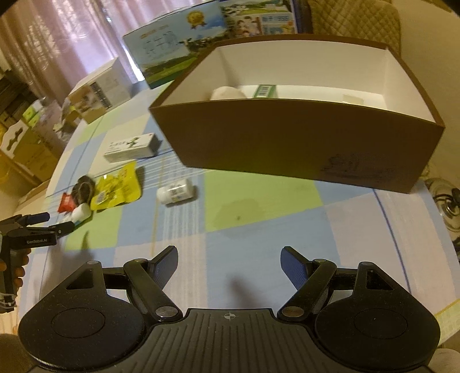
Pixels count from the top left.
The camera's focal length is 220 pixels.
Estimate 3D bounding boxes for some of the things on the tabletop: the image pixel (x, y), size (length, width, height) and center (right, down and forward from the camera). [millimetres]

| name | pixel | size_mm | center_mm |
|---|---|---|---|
| white pill bottle | [183, 189] | [50, 20, 25] | [-75, 11, 293] |

